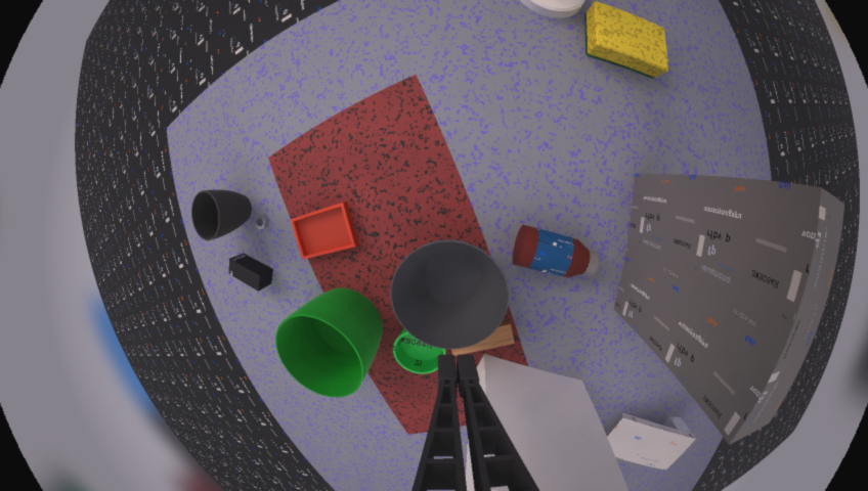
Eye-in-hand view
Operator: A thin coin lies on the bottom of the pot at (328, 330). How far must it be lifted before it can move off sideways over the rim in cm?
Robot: 8.5
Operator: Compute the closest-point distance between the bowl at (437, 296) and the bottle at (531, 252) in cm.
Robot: 2.0
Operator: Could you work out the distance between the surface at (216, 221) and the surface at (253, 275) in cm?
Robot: 9.9
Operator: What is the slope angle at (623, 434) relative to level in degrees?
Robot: 17
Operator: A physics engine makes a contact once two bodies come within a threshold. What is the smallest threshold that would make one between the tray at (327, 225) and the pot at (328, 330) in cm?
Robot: 4.7
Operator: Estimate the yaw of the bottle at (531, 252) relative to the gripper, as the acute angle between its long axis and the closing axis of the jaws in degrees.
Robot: 12
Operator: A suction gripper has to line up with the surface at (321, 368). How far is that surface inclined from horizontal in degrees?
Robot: 88
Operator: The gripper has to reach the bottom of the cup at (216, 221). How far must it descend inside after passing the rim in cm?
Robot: 7.3
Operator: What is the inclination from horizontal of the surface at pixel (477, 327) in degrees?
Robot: 71
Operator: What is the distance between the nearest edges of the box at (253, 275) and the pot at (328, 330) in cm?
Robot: 7.7
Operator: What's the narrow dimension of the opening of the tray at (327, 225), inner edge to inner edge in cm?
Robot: 4.7
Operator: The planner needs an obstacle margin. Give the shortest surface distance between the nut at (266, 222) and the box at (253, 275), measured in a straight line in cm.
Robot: 5.2
